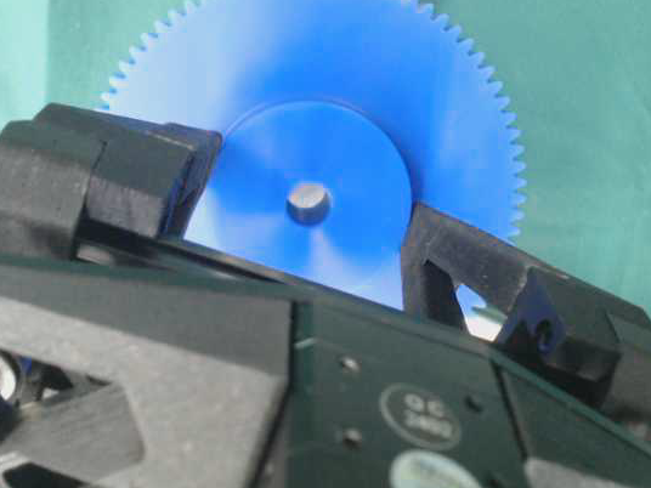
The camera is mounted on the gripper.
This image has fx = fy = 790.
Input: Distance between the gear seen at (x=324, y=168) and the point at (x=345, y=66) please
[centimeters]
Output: 2.3 centimetres
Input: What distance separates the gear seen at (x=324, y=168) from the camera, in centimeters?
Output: 17.4 centimetres
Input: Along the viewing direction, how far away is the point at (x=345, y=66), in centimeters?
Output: 17.2 centimetres
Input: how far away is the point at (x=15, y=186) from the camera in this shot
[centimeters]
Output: 11.5 centimetres
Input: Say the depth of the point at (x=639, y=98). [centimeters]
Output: 30.4 centimetres
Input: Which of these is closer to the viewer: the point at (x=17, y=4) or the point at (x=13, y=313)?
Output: the point at (x=13, y=313)
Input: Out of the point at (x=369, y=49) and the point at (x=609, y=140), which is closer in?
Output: the point at (x=369, y=49)
